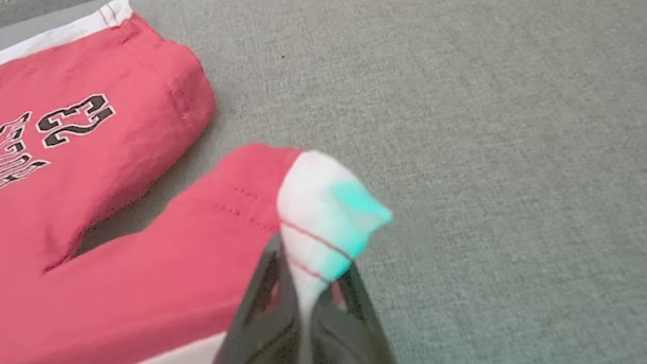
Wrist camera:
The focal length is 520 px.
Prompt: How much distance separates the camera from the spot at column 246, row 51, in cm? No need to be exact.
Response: The distance between the lens and the spot at column 246, row 51 is 25 cm.

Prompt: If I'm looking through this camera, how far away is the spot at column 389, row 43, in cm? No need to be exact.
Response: The spot at column 389, row 43 has a depth from the camera of 24 cm.

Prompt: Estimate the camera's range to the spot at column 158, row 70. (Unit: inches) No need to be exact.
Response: From the viewpoint of this photo, the spot at column 158, row 70 is 9 in away.

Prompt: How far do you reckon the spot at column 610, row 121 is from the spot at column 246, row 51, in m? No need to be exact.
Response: The segment joining the spot at column 610, row 121 and the spot at column 246, row 51 has a length of 0.16 m.

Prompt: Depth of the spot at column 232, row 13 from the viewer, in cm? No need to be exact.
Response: The spot at column 232, row 13 appears at a camera distance of 28 cm.

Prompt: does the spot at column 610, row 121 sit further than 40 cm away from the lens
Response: No

